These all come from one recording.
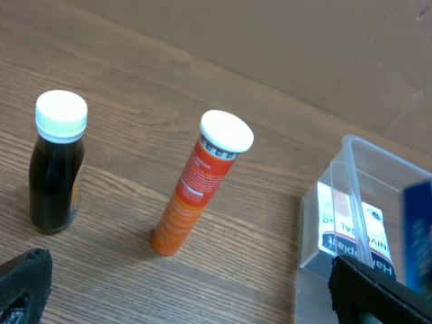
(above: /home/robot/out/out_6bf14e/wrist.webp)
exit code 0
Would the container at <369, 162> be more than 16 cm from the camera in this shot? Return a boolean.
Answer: true
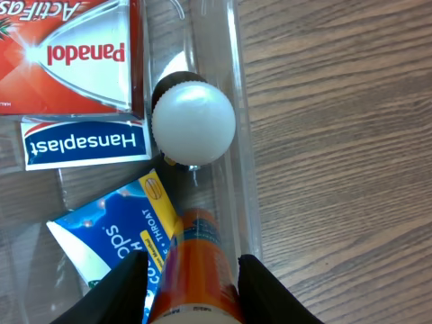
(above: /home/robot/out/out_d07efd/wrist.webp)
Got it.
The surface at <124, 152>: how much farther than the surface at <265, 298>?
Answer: approx. 10.4 cm
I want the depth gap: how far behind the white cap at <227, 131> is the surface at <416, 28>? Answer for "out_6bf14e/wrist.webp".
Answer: approx. 35.6 cm
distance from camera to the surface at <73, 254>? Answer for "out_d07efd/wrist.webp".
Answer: approx. 18.7 cm
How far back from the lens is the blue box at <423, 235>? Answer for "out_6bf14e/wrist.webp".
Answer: approx. 29.0 cm
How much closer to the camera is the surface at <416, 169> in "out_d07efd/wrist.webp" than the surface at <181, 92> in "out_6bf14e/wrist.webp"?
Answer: 22.1 cm
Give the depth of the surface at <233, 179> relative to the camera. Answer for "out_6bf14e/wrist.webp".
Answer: approx. 36.1 cm
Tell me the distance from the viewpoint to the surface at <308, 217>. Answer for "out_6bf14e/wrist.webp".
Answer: approx. 34.7 cm
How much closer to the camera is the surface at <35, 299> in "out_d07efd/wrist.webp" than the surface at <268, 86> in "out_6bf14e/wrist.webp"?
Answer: 38.5 cm
